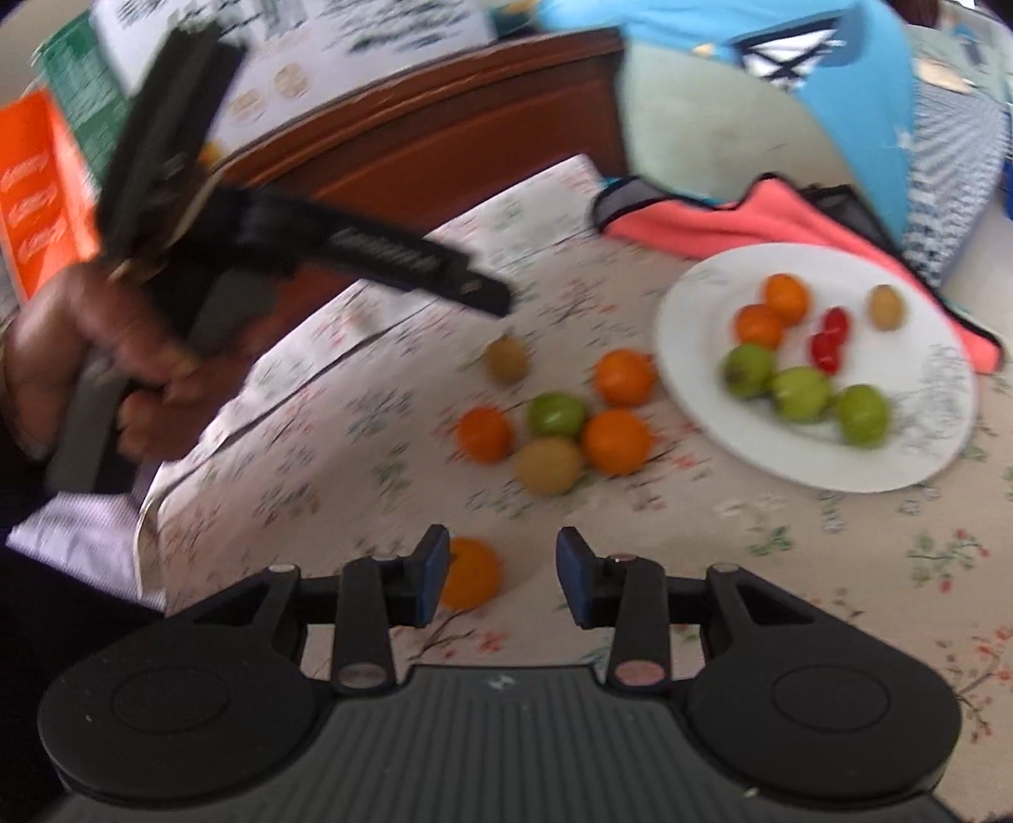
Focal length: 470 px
measured depth of the floral cloth at <353, 464>: 10.8 inches
measured depth of the green fruit at <747, 367>: 8.1 inches
measured depth of the white plate at <751, 430>: 8.0 inches
measured depth of the orange at <617, 438>: 8.2 inches
the orange at <617, 438> width estimate: 1.3 inches
